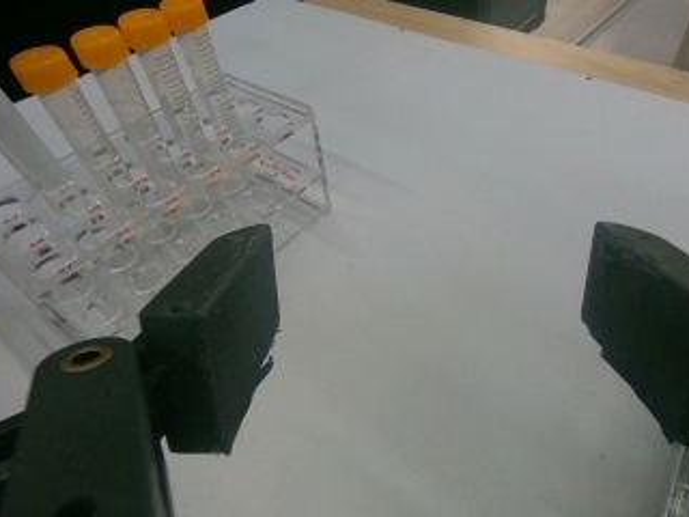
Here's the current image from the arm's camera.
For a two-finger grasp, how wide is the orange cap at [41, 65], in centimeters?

2.1 centimeters

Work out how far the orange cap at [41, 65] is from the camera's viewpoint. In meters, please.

0.189 meters

